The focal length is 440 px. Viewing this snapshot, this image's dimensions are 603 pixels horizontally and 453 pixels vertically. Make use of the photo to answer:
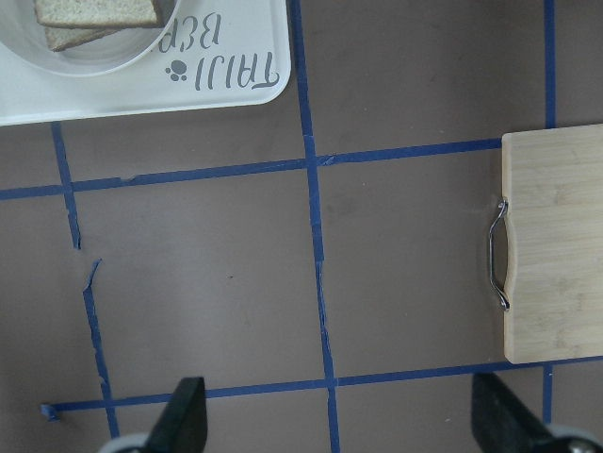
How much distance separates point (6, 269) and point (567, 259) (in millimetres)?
566

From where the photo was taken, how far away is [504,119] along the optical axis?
425mm

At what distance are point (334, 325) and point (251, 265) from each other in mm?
109

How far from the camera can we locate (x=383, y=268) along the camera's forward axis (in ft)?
1.48

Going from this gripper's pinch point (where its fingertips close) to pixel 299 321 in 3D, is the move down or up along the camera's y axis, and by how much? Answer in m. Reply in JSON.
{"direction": "down", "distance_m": 0.042}

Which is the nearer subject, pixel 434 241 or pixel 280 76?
pixel 280 76

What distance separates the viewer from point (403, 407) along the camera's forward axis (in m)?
0.48

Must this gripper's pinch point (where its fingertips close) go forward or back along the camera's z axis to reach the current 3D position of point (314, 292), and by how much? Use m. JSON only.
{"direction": "forward", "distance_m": 0.296}

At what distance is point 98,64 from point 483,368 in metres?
0.50

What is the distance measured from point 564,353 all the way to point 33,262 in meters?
0.56

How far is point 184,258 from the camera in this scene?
1.467 ft

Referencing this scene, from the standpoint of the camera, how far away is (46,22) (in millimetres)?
377

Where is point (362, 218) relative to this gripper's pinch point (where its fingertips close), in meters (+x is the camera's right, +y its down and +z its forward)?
(0.048, -0.066, 0.282)

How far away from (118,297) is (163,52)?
9.76 inches

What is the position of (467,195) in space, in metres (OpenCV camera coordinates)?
(0.164, -0.031, 0.438)

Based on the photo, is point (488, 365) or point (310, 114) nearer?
point (310, 114)

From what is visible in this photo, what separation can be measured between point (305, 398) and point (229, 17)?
1.294ft

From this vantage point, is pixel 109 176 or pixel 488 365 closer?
pixel 109 176

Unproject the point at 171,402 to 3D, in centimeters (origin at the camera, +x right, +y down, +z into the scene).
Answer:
(-3.9, 5.1, 12.8)

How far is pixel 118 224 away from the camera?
43.9 centimetres

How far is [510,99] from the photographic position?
42.2 cm

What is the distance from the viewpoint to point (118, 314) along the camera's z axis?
1.498 ft

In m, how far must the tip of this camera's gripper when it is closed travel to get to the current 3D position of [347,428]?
0.37

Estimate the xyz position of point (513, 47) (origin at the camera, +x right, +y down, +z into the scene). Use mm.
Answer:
(198, -169, 414)

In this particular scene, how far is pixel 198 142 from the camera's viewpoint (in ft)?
1.41
